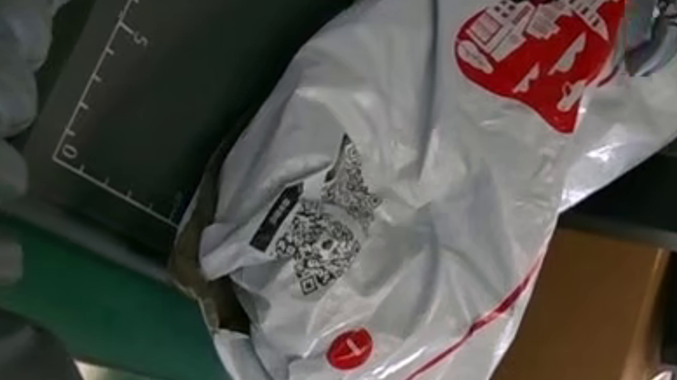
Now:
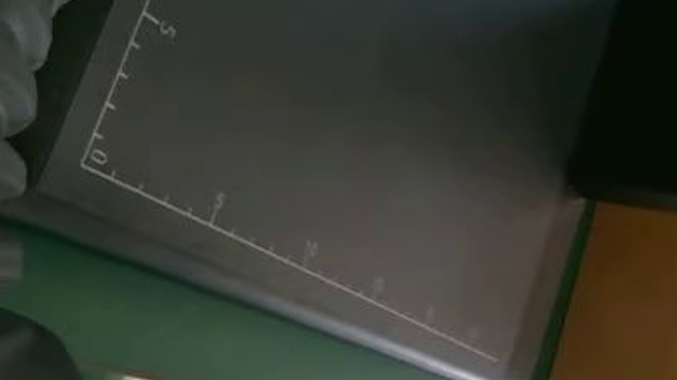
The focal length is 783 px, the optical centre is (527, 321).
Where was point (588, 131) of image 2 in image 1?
hidden
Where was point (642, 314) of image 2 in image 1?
[575, 332]
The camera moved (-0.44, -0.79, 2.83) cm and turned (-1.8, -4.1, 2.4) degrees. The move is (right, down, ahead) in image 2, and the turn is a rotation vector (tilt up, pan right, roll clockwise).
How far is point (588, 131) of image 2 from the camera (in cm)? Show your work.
Same point in image 1: hidden, so can't triangulate
Depth by eye ≈ 50.5 cm
